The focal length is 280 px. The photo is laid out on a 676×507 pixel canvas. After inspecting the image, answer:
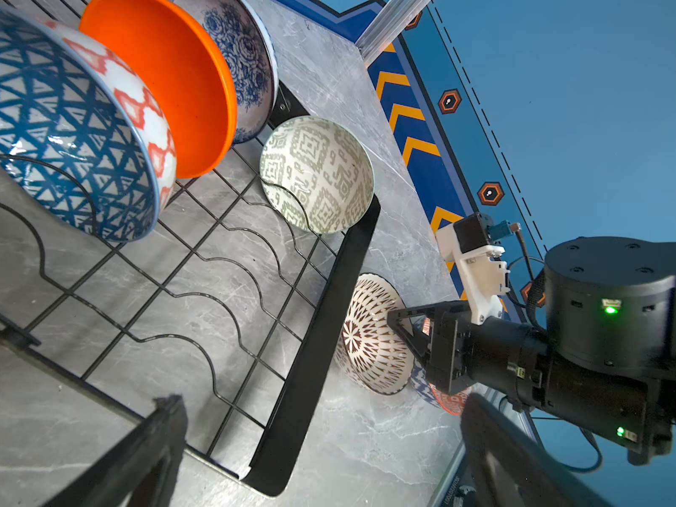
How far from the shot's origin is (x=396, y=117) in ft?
2.199

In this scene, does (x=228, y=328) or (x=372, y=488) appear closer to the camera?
(x=228, y=328)

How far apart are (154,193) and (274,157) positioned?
161 millimetres

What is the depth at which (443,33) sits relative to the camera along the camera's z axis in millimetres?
576

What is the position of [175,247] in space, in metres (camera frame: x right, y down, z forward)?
(-0.136, -0.005, 0.231)

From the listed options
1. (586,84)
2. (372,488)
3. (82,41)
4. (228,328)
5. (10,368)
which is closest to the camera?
(82,41)

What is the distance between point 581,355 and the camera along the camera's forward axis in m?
0.182

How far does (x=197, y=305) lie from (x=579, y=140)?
1.987ft

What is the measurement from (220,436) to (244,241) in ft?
0.508

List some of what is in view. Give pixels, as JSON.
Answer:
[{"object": "dish rack", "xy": [317, 334]}]

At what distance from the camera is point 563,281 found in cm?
17.5

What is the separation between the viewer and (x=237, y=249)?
0.879ft

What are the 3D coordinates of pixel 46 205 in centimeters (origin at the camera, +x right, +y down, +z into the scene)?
(-19.3, -2.9, 17.9)

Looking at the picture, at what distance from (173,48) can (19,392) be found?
0.219m

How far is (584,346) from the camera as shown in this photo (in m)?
0.178

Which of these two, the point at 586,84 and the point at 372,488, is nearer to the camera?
the point at 372,488

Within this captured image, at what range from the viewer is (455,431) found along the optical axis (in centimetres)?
42.8

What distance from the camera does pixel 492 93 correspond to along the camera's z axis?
1.780 ft
